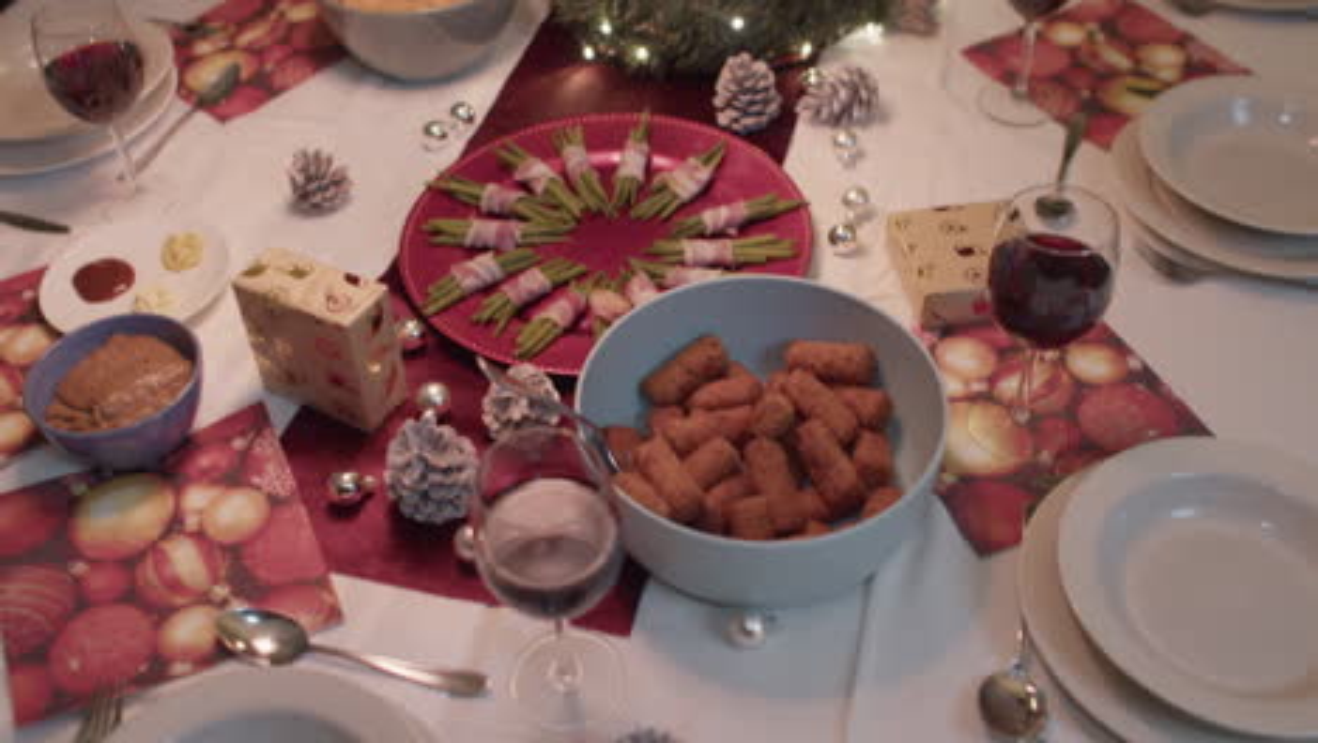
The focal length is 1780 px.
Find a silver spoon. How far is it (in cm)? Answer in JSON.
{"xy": [294, 643], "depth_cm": 111.5}
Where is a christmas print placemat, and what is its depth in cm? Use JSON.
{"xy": [1054, 432], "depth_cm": 124.4}
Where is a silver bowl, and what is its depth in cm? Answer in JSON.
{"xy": [761, 347], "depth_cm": 128.3}
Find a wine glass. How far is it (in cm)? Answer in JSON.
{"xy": [550, 567], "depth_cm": 104.6}
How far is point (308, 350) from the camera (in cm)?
121.9
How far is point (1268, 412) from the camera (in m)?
1.25
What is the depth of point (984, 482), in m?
1.21
